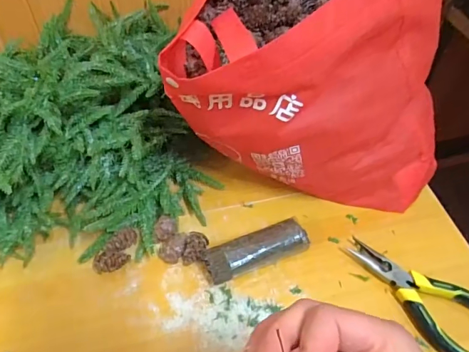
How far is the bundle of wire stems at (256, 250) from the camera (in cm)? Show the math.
Opposite edges: (206, 270), (306, 231)
Actual span ~ 11.1 cm
Apparent span = sqrt((306 - 206)**2 + (270 - 231)**2) = 107 px
Focal length ~ 420 px
Depth = focal length * actual span / apparent span = 420 * 11.1 / 107 = 43.6 cm
